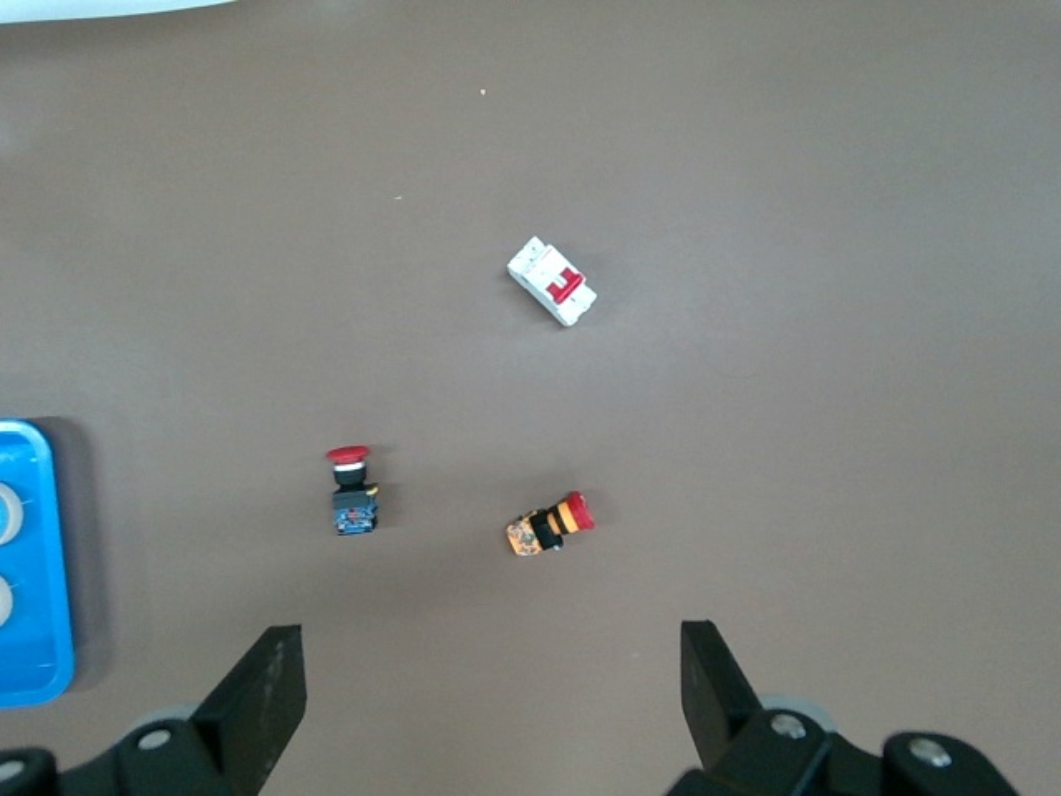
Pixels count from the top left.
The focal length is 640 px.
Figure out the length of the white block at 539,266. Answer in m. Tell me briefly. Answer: Looks like 0.075m.
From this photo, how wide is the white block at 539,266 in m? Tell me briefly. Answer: Best guess: 0.041m.
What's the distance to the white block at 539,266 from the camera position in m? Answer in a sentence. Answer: It's 0.545m away.
